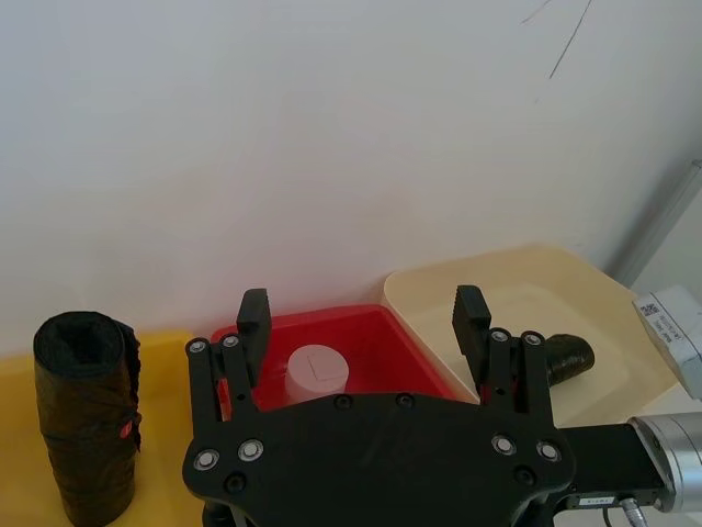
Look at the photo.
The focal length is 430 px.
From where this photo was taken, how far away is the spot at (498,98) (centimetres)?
43.6cm from the camera.
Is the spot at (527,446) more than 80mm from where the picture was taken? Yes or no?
Yes
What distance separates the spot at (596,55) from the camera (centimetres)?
Estimated at 47.9cm.
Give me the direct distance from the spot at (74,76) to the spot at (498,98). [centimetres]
Roughly 37.0cm in a straight line.
